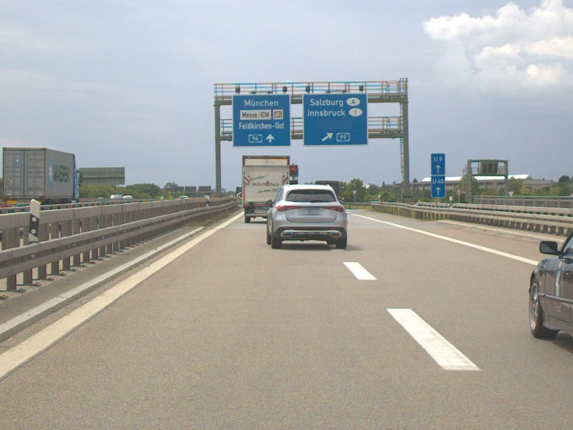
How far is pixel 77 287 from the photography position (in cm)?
2036

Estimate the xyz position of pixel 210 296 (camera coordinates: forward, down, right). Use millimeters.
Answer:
(20050, 1077, -1013)

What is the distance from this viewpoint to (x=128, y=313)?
684 inches

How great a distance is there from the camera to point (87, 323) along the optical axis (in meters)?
16.0

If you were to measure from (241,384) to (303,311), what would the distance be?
6.49m

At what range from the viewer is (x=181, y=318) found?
55.2ft

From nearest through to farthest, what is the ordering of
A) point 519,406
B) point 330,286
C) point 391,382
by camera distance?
1. point 519,406
2. point 391,382
3. point 330,286

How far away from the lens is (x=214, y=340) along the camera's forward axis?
47.7 feet

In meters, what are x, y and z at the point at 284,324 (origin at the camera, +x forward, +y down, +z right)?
(16.17, 1.17, -0.03)

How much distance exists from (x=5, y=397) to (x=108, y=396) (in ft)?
2.37

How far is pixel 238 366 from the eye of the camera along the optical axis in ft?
41.0

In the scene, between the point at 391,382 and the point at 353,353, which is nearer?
the point at 391,382

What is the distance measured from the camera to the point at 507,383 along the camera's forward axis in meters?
11.4

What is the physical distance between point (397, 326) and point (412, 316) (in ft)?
3.90

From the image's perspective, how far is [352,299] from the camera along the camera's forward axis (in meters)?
19.6

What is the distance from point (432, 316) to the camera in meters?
17.1

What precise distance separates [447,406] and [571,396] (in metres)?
1.10

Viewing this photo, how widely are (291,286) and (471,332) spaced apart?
6.89m

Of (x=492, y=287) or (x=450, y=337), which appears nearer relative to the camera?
(x=450, y=337)

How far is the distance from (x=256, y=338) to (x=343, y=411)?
4.75 metres

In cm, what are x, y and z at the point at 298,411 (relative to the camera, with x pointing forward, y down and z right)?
(994, 129, 8)

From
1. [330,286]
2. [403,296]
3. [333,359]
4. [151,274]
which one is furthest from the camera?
[151,274]

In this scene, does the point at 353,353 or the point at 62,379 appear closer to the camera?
the point at 62,379
